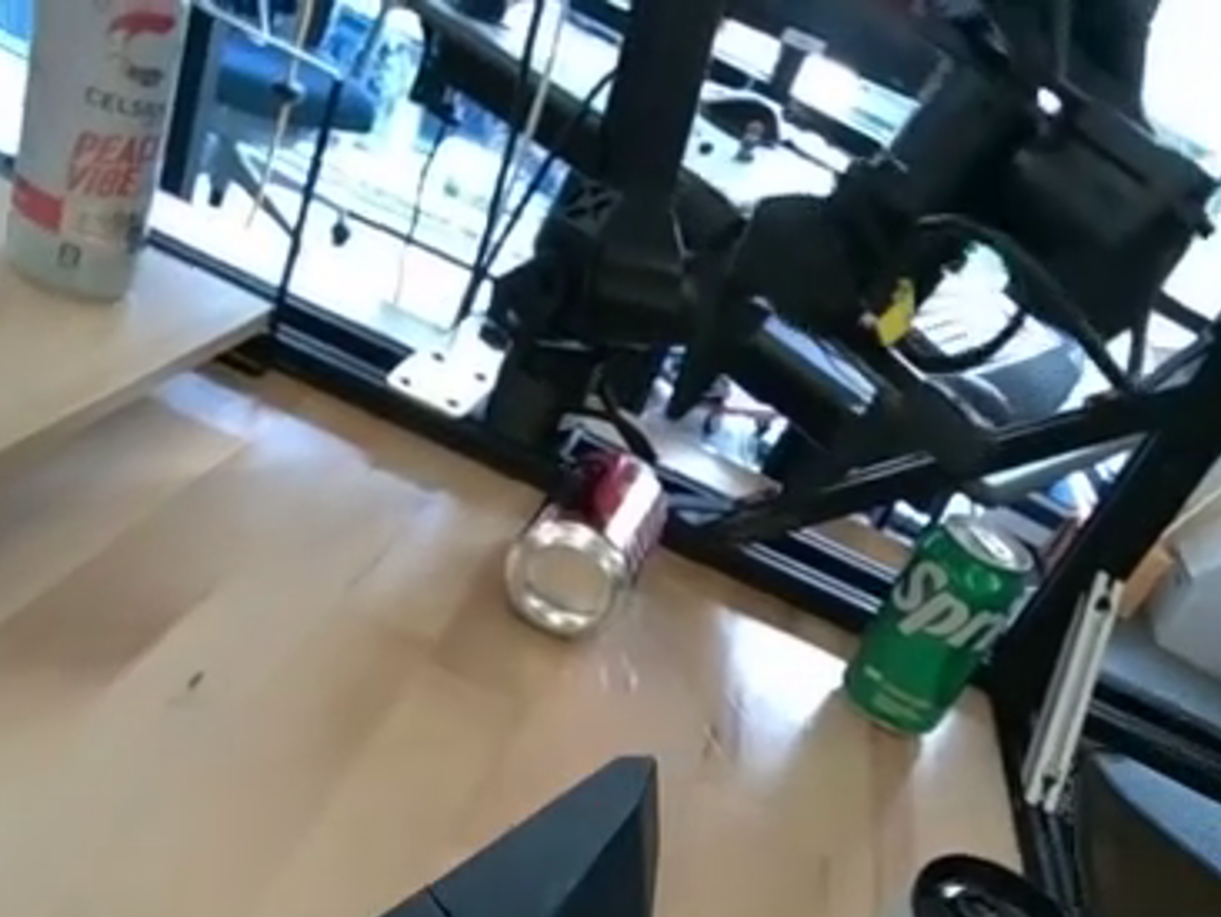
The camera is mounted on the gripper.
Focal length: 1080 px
the green can seen at column 959, row 595 grasp width: 6 cm.
camera depth of the white can seen at column 105, row 55: 48 cm.
the green can seen at column 959, row 595 overall length: 13 cm.
distance from camera to the green can seen at column 959, row 595: 58 cm.
